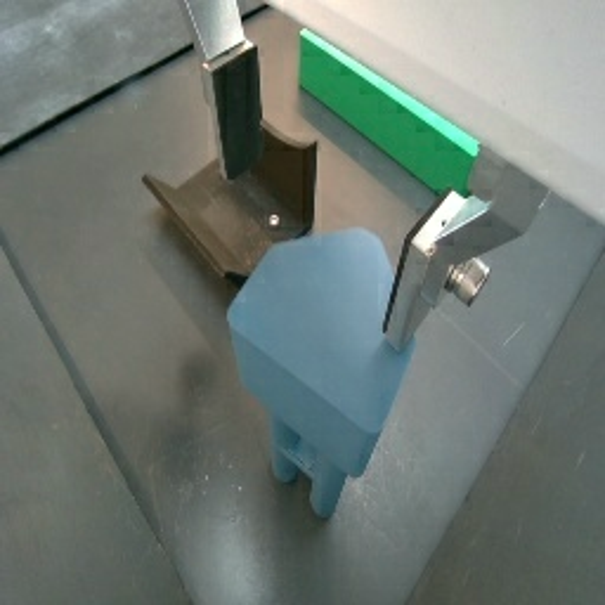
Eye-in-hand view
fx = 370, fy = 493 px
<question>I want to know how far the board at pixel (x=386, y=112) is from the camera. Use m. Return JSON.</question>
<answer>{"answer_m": 0.382}</answer>
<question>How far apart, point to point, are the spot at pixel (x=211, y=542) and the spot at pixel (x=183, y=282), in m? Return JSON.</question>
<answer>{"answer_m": 0.165}</answer>
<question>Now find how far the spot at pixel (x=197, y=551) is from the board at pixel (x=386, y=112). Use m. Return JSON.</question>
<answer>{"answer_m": 0.344}</answer>
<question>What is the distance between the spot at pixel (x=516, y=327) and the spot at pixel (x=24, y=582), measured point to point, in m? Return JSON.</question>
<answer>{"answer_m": 0.356}</answer>
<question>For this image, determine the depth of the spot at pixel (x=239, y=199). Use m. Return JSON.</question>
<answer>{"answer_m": 0.363}</answer>
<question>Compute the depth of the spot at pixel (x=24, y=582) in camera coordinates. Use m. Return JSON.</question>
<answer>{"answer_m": 0.176}</answer>
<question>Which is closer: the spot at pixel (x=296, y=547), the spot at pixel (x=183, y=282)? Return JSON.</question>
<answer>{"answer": "spot at pixel (x=296, y=547)"}</answer>
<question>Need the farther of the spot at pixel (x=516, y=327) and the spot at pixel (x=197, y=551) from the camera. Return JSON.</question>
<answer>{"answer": "spot at pixel (x=516, y=327)"}</answer>
